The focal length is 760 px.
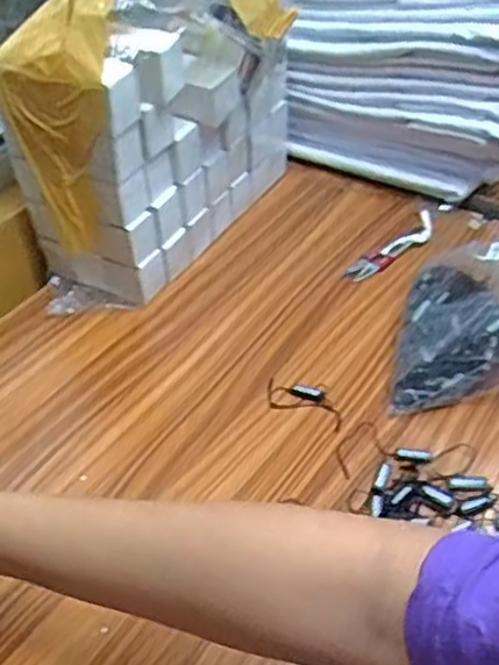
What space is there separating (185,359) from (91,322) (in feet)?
0.383

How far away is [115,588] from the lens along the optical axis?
366 mm

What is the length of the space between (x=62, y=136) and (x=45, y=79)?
48 mm

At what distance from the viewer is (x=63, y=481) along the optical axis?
0.581m

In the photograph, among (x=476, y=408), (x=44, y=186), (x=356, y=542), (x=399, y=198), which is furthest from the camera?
(x=399, y=198)

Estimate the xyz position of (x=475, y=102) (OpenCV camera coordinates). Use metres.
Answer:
(0.216, -0.219, 0.767)

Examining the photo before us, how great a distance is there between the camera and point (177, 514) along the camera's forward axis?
36.0cm

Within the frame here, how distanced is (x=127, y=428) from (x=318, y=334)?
0.664 ft

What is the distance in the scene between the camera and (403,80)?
796 millimetres

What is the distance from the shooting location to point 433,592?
300mm

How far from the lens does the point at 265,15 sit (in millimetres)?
704

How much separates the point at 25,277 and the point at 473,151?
0.465m

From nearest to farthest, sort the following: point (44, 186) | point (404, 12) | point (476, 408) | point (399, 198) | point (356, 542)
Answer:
point (356, 542) → point (476, 408) → point (44, 186) → point (404, 12) → point (399, 198)

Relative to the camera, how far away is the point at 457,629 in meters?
0.287

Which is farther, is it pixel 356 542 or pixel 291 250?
pixel 291 250

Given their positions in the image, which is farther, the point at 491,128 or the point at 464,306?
the point at 491,128

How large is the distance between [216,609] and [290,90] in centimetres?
65.6

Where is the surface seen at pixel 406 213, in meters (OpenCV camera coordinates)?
(0.165, -0.124, 0.826)

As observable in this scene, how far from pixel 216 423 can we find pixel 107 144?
24.3 centimetres

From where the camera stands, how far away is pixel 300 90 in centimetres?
86.1

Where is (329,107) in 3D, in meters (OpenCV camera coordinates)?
(0.086, -0.241, 0.856)

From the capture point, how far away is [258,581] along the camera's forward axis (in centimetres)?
33.2

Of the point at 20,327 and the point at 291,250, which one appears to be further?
the point at 291,250
